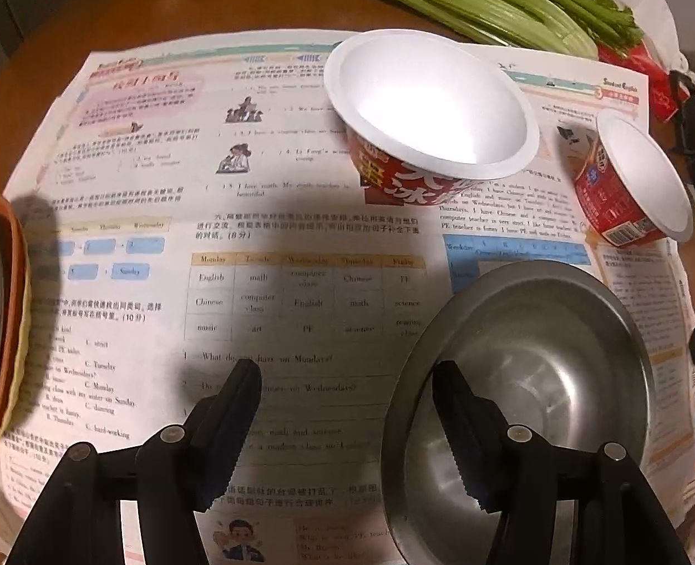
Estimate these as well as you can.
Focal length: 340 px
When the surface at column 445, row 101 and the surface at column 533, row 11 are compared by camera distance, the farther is the surface at column 533, row 11.
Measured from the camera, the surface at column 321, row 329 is 14.9 cm away.
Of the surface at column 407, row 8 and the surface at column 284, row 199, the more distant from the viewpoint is the surface at column 407, row 8.
